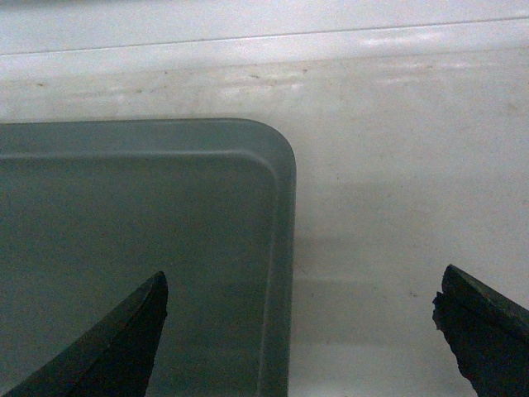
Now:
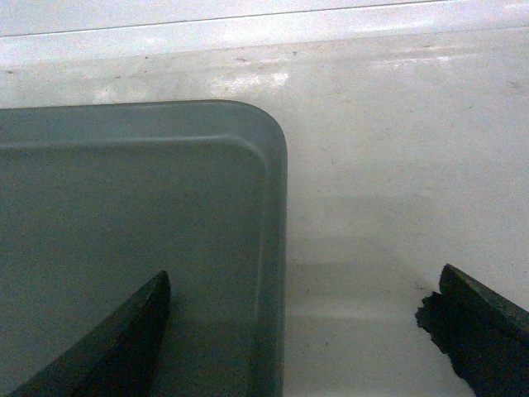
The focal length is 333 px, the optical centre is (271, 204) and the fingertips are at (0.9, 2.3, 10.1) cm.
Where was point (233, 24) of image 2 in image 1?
[247, 43]
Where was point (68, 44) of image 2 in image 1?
[93, 60]
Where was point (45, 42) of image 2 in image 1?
[72, 58]
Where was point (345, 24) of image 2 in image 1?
[352, 44]
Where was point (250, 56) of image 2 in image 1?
[263, 73]
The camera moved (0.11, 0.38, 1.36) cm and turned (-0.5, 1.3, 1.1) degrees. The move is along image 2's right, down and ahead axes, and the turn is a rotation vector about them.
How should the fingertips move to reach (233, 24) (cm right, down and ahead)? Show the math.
Same point in image 1: (247, 43)
Lens distortion: small
Without the rotation = (247, 43) rotated by (0.5, -1.3, -1.1) degrees = (236, 40)
Parallax in y = 40 − 24 = 16 px
Pixels from centre = 40 − 204 = -164 px
Depth = (focal length × move down − pixels from centre × move ahead) ÷ parallax = (333 × 0.38 − (-164) × 1.36) ÷ 16 = (126.54 − (-223.04)) ÷ 16 = 349.58 ÷ 16 = 21.8 cm
Right of the camera ≈ -2.5 cm
Down from the camera ≈ -11.9 cm
From the fingertips = (right, down, depth) − fingertips = (-2.5, -11.9, 21.8) − (0.9, 2.3, 10.1) = (-3.4, -14.2, 11.7) cm
Between the fingers? no
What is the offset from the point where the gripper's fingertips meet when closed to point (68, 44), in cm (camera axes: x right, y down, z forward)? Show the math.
Same point in image 1: (93, 60)
Lens distortion: small
Without the rotation = (93, 60) rotated by (0.5, -1.3, -1.1) degrees = (80, 58)
Parallax in y = 58 − 44 = 14 px
Pixels from centre = 58 − 204 = -146 px
Depth = (focal length × move down − pixels from centre × move ahead) ÷ parallax = (333 × 0.38 − (-146) × 1.36) ÷ 14 = (126.54 − (-198.56)) ÷ 14 = 325.1 ÷ 14 = 23.2 cm
Right of the camera ≈ -14.3 cm
Down from the camera ≈ -11.4 cm
From the fingertips = (right, down, depth) − fingertips = (-14.3, -11.4, 23.2) − (0.9, 2.3, 10.1) = (-15.2, -13.7, 13.1) cm
Between the fingers? no
